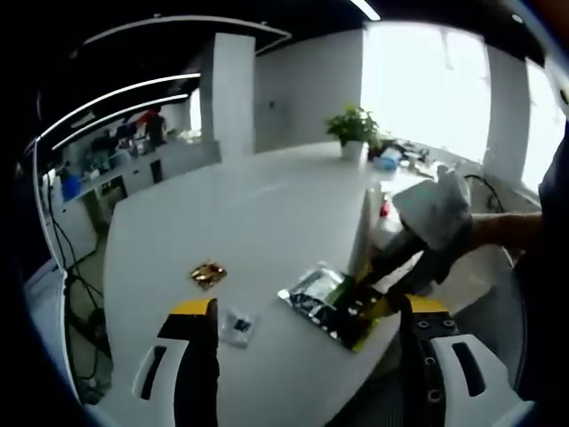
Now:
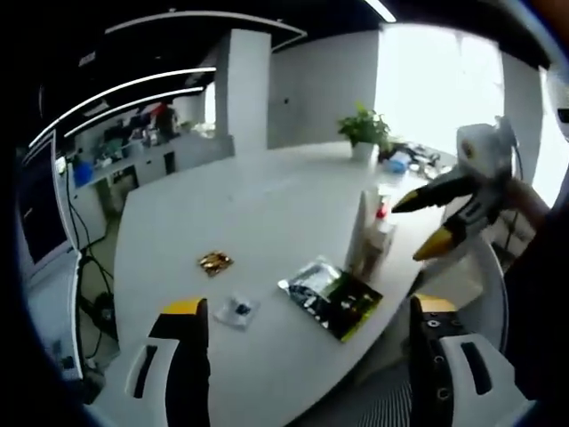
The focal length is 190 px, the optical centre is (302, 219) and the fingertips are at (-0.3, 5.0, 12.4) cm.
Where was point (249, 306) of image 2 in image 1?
[249, 320]
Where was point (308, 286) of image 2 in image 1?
[311, 294]
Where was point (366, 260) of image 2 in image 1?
[370, 262]
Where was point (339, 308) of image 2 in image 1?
[346, 315]
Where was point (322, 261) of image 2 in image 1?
[323, 266]
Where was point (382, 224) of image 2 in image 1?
[386, 223]
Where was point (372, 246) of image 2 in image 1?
[377, 247]
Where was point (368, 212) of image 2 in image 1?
[372, 210]
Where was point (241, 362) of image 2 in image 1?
[246, 381]
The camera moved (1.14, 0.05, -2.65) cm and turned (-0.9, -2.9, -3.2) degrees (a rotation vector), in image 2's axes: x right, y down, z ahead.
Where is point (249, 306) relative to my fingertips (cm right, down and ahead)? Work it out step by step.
Same point in image 1: (249, 320)
Lens distortion: too large to triangulate
Depth by eye ~ 28.6 cm
Right of the camera ~ -9.0 cm
Down from the camera ~ 14.6 cm
From the fingertips = (right, down, depth) - fingertips = (-9.0, 14.6, 28.6) - (-0.3, 5.0, 12.4) = (-8.7, 9.6, 16.2) cm
Between the fingers? no
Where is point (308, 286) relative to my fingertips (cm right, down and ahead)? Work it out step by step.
Same point in image 1: (311, 294)
Lens distortion: small
Without the rotation = (311, 294) rotated by (0.9, 2.9, 3.2) degrees = (316, 291)
Parallax in x = 316 - 308 = 8 px, too small to triangulate
Depth by eye ~ 32.4 cm
Right of the camera ~ 1.1 cm
Down from the camera ~ 12.1 cm
From the fingertips = (right, down, depth) - fingertips = (1.1, 12.1, 32.4) - (-0.3, 5.0, 12.4) = (1.4, 7.1, 20.0) cm
Between the fingers? no
